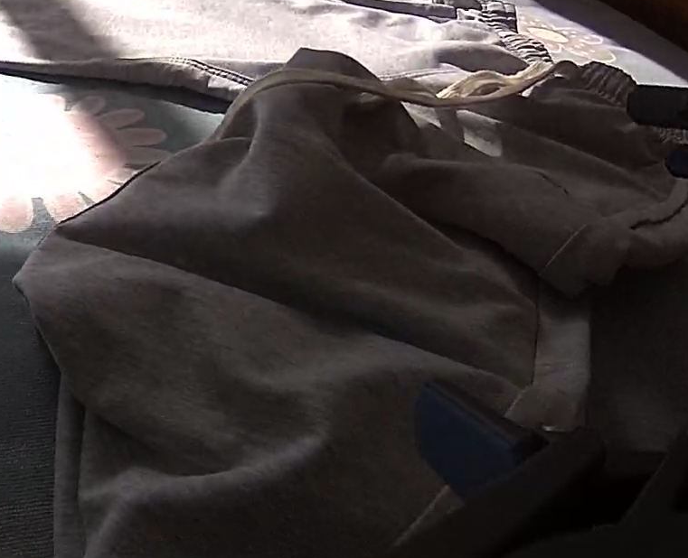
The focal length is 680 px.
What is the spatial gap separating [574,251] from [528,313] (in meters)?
0.04

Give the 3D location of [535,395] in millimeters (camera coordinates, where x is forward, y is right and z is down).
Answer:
(226, 68, 40)

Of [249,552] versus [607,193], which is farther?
[607,193]

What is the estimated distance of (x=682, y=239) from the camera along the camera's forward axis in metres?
0.37

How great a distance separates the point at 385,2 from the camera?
0.61m

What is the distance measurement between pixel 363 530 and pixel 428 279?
0.371ft

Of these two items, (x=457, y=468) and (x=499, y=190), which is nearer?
(x=457, y=468)

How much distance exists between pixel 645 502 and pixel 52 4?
1.779 ft

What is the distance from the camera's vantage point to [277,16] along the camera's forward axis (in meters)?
0.51

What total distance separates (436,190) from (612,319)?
107 millimetres

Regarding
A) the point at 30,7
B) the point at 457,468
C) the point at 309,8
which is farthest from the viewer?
the point at 309,8

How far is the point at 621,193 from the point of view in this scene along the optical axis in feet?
1.32

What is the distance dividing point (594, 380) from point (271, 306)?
0.475ft

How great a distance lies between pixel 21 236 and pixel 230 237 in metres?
0.10

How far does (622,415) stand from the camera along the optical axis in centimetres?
26.4

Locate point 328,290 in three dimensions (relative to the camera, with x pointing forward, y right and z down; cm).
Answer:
(24.2, -0.5, 0.4)

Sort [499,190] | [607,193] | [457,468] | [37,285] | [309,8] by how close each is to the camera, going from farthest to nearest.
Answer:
[309,8], [607,193], [499,190], [37,285], [457,468]

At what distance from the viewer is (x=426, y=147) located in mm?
366

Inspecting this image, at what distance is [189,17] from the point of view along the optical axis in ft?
1.60

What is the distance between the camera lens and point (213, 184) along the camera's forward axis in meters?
0.27

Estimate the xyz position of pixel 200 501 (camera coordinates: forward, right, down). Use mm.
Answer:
(165, -35, 58)

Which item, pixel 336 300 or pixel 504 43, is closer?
pixel 336 300

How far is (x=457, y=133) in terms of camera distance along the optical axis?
0.41 m
